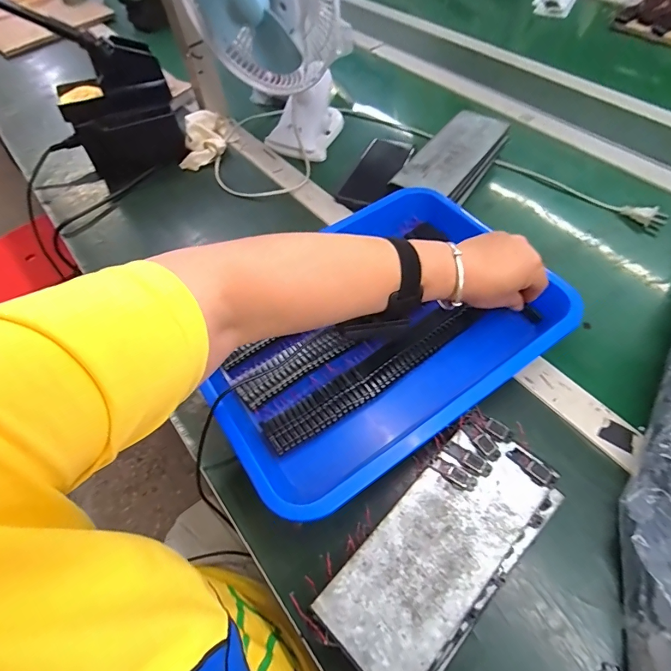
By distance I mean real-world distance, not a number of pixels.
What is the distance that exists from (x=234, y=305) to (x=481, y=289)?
0.22 meters

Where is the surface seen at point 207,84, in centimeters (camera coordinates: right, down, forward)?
(-21.3, -41.8, 67.4)

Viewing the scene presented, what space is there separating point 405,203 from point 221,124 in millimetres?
381

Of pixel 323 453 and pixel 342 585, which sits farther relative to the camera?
pixel 323 453

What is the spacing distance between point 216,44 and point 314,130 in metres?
0.18

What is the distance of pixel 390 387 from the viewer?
16.14 inches

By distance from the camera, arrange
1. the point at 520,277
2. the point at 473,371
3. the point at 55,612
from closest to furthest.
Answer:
the point at 55,612 < the point at 520,277 < the point at 473,371

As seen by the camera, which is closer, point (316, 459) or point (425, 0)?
point (316, 459)

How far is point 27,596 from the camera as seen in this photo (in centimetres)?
16.4

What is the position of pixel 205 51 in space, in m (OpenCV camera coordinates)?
(-0.205, -0.448, 0.638)

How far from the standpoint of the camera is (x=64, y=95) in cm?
59.8

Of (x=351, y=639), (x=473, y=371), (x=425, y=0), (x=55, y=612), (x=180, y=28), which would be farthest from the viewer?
(x=425, y=0)

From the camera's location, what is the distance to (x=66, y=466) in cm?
20.0

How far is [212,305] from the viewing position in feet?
0.86

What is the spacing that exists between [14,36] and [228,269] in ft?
4.31

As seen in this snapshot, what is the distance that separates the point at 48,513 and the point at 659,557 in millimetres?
407

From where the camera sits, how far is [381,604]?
284 mm

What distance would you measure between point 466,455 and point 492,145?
460 mm

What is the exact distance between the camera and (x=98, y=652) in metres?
0.18

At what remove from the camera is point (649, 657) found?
0.28 m

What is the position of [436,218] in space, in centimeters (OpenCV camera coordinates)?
(12.9, -15.0, 52.0)

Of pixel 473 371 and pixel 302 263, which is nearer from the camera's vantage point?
pixel 302 263

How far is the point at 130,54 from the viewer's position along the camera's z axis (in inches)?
22.35
